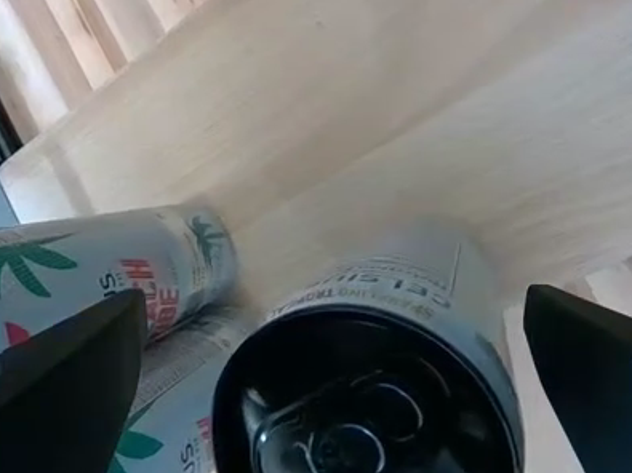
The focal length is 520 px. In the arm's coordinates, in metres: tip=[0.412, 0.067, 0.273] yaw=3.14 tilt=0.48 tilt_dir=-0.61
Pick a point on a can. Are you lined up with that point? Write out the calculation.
Can: at (373, 422)
Where the gripper would land: (334, 315)
Offset right in the image: about 0.015 m
Offset up in the image: about -0.011 m
Image right, in the arm's axes = (cos(yaw), sin(yaw)) = (cos(3.14), sin(3.14)) = (-1.000, 0.002)
Image up, in the arm's axes = (-sin(yaw), cos(yaw)) = (-0.002, -1.000)
Move = offset right * image right + offset up * image up = 0.015 * (-1.000, 0.002) + (-0.011) * (-0.002, -1.000) = (-0.015, 0.011) m
New position = tip + move = (0.412, 0.067) + (-0.015, 0.011) = (0.397, 0.078) m
Distance to move = sqrt((-0.015)^2 + 0.011^2) = 0.019 m
Lined up (within 0.02 m)? 0.019 < 0.02, so yes
